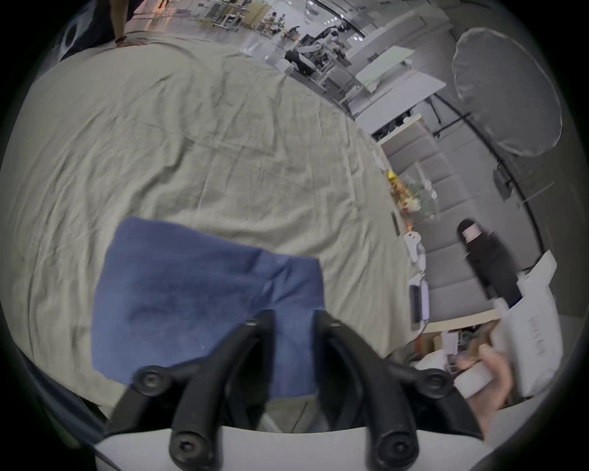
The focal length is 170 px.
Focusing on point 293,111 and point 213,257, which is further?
point 293,111

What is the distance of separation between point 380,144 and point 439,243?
2.537ft

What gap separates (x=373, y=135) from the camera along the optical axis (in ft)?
7.43

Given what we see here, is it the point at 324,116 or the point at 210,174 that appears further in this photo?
the point at 324,116

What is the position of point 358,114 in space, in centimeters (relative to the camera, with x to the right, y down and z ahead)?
(124.3, -238.0, 272.2)

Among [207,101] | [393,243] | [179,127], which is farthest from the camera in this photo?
[393,243]

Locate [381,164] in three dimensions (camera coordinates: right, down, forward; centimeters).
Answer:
(43.2, -35.6, 75.6)

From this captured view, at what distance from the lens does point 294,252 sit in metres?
0.26

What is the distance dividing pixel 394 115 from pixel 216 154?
2.84 m

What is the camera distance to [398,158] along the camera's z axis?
858mm

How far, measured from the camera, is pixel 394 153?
889mm

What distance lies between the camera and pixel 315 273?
26.4 centimetres

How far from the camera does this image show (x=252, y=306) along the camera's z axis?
18.2 cm

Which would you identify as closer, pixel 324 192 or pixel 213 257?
pixel 213 257

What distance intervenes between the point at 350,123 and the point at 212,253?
3.201 feet

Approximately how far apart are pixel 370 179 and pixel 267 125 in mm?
416

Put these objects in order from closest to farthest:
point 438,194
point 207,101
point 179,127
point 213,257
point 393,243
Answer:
point 213,257 < point 179,127 < point 207,101 < point 393,243 < point 438,194

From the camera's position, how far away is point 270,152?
0.31m

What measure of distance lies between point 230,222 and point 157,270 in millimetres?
108

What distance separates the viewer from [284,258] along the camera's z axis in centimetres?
24.1

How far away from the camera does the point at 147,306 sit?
11.1 centimetres

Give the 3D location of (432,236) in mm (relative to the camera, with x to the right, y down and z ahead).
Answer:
(623, 3, 634)

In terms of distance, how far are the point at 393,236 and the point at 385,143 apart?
2.626ft
